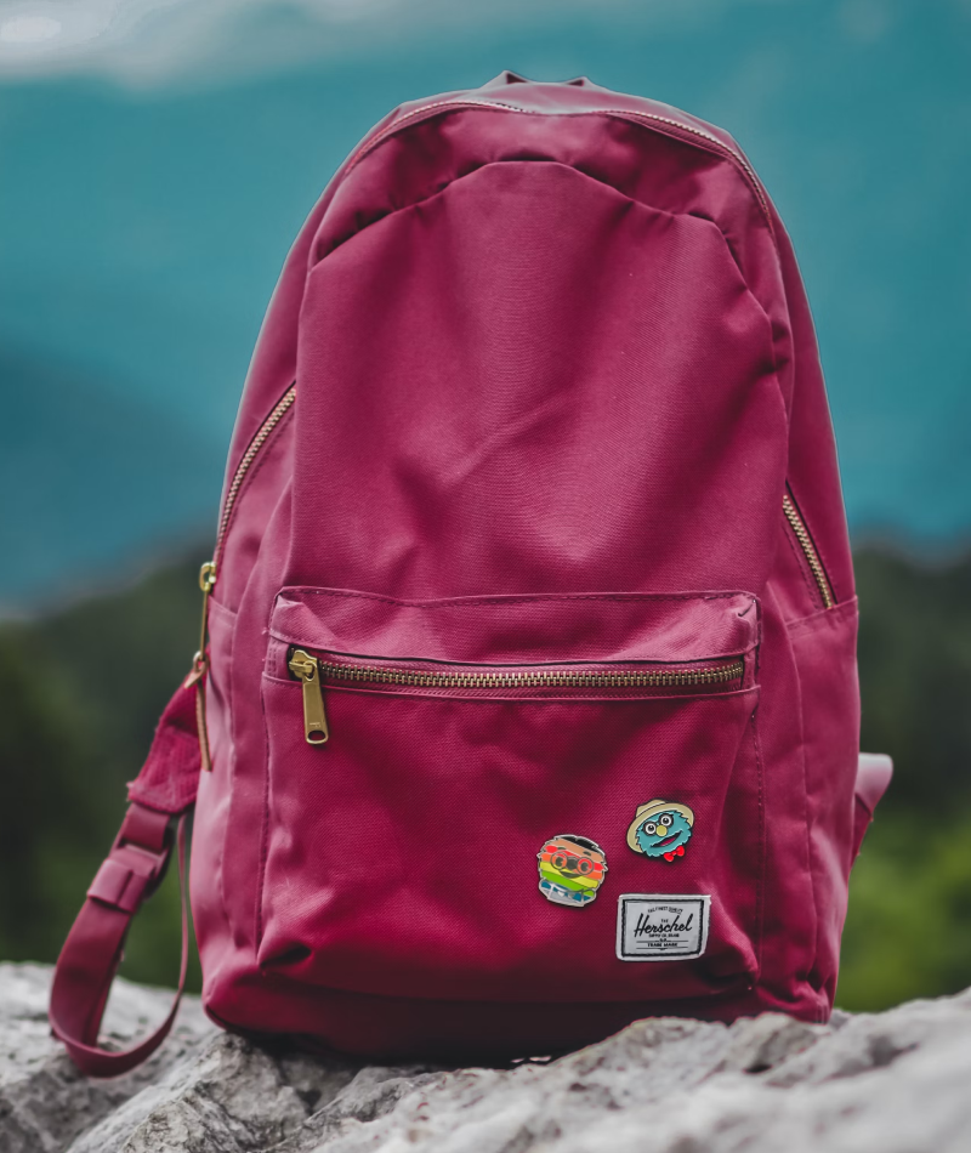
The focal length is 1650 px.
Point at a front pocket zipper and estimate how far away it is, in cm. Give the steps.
Position in the image: (499, 681)
Endpoints: (302, 685), (743, 674)
Apparent span = √((743 − 302)² + (685 − 674)²) = 441 px
Actual span ≈ 19.5 cm
Depth = focal length × actual span / apparent span = 1650 × 19.5 / 441 = 73.0 cm
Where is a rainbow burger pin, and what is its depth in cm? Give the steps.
Position in the image: (571, 870)
Endpoints: (568, 904), (574, 836)
Apparent span = √((574 − 568)² + (904 − 836)²) = 68 px
Actual span ≈ 3.0 cm
Depth = focal length × actual span / apparent span = 1650 × 3.0 / 68 = 72.8 cm
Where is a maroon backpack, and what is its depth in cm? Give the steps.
Position in the image: (517, 612)
Endpoints: (430, 1049), (619, 95)
Apparent span = √((619 − 430)² + (1049 − 95)²) = 973 px
Actual span ≈ 46.1 cm
Depth = focal length × actual span / apparent span = 1650 × 46.1 / 973 = 78.2 cm
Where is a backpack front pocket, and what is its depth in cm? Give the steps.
Position in the image: (514, 796)
Endpoints: (270, 789), (757, 800)
Apparent span = √((757 − 270)² + (800 − 789)²) = 487 px
Actual span ≈ 21.6 cm
Depth = focal length × actual span / apparent span = 1650 × 21.6 / 487 = 73.2 cm
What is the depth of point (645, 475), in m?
0.772
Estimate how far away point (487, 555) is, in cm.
77.0
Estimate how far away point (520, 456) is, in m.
0.779
